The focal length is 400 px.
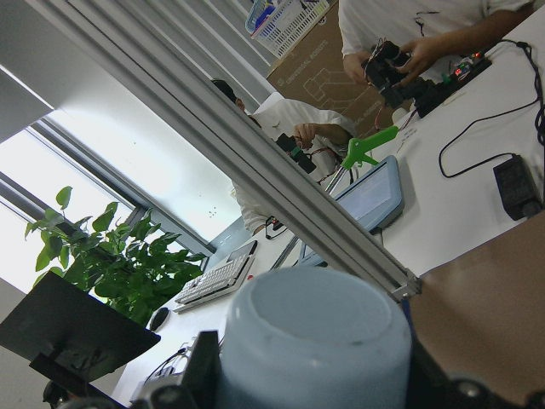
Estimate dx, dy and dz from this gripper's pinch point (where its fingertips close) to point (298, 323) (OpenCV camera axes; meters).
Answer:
(-0.005, -0.023, -0.046)

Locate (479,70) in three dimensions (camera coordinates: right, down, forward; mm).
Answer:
(497, -325, 955)

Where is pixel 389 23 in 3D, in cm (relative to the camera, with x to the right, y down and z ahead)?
(36.2, -56.8, 124.1)

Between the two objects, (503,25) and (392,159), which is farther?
(503,25)

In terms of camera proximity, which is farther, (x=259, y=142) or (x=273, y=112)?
(x=273, y=112)

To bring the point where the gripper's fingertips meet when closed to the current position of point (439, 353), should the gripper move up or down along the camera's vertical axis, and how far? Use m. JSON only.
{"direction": "down", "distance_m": 0.110}

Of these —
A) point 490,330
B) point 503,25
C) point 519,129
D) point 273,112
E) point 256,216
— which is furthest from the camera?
point 256,216

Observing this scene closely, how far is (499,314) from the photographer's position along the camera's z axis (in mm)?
422

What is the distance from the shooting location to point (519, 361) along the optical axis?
0.374m

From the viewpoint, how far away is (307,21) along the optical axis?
7.819ft

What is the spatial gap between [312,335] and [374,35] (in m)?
1.358

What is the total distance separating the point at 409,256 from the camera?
712 mm

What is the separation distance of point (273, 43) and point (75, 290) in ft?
6.645

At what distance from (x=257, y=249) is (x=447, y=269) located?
0.841 meters

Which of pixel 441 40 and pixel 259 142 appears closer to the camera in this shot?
pixel 259 142

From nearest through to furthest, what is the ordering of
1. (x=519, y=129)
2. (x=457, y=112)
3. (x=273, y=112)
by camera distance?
(x=519, y=129)
(x=457, y=112)
(x=273, y=112)

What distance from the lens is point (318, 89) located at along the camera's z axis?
2460 millimetres

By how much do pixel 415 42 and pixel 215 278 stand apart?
0.961m

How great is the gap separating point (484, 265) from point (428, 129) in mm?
564

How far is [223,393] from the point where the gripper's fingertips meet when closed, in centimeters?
4.9

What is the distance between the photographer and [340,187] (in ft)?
3.533

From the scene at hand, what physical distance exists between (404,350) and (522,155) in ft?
2.216

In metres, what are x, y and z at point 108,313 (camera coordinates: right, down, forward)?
(-0.400, 0.262, 0.956)

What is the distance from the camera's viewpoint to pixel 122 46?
1.303 feet

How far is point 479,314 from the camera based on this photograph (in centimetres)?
44.0

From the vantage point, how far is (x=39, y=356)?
1021 mm

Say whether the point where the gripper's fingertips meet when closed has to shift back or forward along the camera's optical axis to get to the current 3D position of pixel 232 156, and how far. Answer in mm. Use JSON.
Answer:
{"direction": "forward", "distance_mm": 286}
